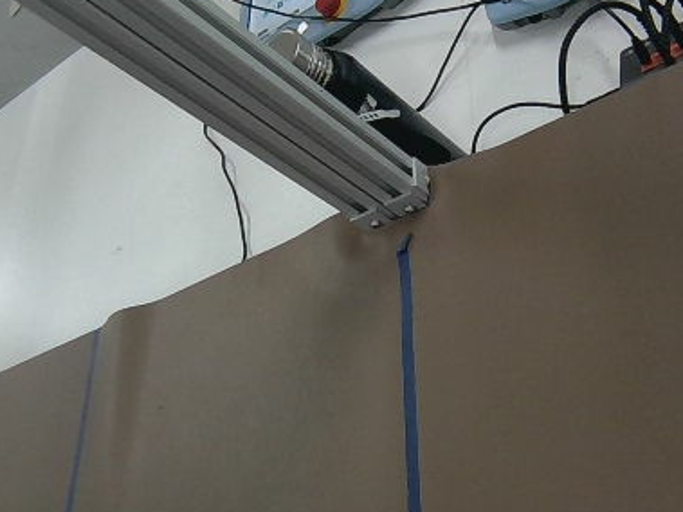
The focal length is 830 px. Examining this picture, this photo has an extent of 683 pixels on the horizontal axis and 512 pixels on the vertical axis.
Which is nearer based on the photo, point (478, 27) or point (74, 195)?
point (478, 27)

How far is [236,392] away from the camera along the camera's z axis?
2.281ft

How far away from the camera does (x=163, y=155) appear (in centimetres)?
115.2

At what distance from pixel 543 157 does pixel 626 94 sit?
69 mm

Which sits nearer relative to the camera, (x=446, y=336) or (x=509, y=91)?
(x=446, y=336)

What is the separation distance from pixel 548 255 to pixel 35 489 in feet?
1.906

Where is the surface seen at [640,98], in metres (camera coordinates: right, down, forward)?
(0.196, -0.104, 0.536)

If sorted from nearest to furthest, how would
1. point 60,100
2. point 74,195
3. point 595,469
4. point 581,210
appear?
point 595,469, point 581,210, point 74,195, point 60,100

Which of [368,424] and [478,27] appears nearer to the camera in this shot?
[368,424]

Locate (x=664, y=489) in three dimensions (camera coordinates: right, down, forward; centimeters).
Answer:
(17.1, 12.4, 43.1)

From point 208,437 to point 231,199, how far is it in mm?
375

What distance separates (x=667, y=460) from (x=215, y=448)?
0.376m

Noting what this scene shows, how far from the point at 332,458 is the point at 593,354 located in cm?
20.9

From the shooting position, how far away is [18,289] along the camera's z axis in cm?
128.2

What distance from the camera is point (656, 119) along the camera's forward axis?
52.1 cm

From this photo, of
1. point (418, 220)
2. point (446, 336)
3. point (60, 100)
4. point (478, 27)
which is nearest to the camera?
point (446, 336)

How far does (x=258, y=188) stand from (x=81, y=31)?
50.3 centimetres

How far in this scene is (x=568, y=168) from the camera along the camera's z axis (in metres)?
0.553

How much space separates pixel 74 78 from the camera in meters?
1.459

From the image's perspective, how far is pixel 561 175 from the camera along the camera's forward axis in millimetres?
555

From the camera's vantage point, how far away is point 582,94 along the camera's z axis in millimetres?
701

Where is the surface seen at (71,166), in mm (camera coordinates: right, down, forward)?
(-420, -139, 1334)

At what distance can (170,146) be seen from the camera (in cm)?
114.9
